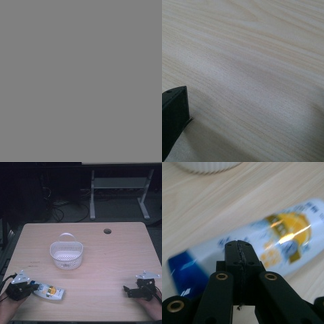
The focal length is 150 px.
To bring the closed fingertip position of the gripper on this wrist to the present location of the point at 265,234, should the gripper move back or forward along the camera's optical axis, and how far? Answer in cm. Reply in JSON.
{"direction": "forward", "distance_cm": 3.1}

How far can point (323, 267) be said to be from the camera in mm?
174

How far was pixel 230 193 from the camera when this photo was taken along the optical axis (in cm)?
19.8

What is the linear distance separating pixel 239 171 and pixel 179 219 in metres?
0.117

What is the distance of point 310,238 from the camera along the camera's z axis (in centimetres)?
15.3

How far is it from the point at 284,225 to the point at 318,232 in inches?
1.38

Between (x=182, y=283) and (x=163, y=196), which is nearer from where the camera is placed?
(x=182, y=283)

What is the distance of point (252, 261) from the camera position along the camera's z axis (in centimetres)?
8.3

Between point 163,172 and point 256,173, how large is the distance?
0.449ft

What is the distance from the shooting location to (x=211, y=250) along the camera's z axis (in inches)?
4.73

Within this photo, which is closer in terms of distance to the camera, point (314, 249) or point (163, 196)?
point (314, 249)

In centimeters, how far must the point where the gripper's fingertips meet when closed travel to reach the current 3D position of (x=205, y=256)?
2.5

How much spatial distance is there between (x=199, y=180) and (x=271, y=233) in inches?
5.19

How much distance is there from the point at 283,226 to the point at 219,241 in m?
0.065

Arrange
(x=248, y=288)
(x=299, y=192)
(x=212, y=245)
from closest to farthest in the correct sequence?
(x=248, y=288) → (x=212, y=245) → (x=299, y=192)

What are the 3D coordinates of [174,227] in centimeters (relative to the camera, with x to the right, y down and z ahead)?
(-8.2, -1.9, 16.6)

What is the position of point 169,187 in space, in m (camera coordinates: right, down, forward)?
(-0.101, -0.077, 0.190)

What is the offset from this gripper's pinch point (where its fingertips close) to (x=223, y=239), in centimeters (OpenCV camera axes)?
(-1.3, -1.1, 2.4)

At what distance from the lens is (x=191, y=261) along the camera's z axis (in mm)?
110

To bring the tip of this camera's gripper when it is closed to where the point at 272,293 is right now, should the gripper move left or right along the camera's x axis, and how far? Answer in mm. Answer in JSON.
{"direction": "right", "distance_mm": 17}

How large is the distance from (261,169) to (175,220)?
14.8 cm

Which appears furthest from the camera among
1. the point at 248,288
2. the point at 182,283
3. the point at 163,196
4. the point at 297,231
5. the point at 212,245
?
the point at 163,196

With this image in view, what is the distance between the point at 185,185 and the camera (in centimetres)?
19.5

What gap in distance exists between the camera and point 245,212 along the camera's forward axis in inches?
7.46

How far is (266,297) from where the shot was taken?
0.208 ft

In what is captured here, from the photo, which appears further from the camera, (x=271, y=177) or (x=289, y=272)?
(x=271, y=177)

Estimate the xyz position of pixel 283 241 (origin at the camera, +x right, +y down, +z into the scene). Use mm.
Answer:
(38, -1, 145)
